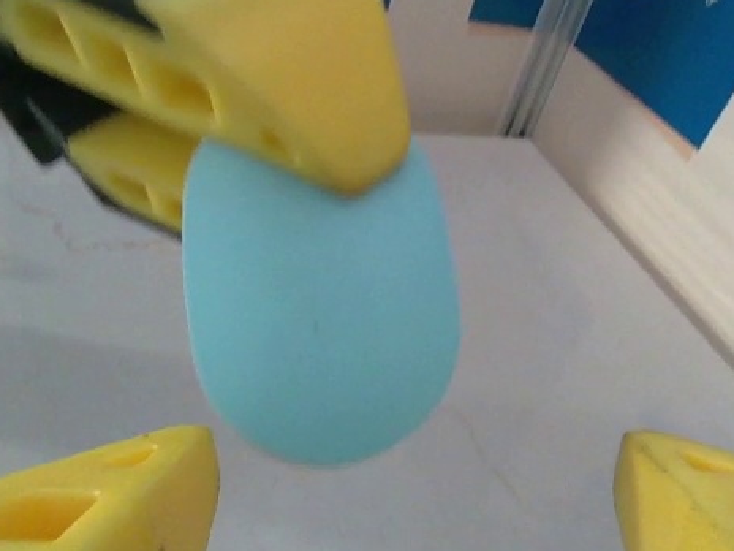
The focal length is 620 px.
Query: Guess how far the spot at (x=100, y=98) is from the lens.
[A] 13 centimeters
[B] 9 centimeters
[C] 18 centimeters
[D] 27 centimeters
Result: A
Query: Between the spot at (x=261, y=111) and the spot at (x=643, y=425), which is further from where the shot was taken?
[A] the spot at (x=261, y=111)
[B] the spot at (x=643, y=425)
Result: B
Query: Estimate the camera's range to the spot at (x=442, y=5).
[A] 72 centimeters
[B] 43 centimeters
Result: A
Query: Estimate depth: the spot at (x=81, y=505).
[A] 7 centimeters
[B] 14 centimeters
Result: A
